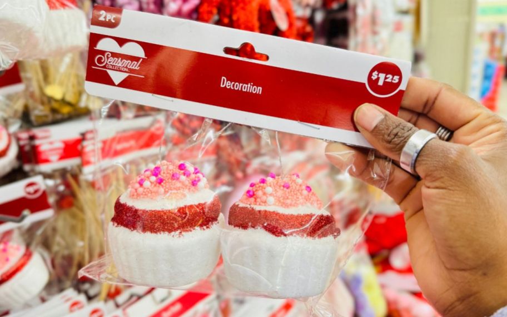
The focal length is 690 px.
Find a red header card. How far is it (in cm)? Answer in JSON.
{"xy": [236, 79], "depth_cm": 34.5}
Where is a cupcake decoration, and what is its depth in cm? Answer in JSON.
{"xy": [165, 227], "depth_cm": 33.7}
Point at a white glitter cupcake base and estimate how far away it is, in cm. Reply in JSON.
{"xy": [278, 262], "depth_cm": 34.1}
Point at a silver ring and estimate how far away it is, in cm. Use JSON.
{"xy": [414, 149], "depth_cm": 35.1}
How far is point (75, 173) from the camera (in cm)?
45.4
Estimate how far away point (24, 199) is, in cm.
41.0
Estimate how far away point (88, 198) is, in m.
0.46
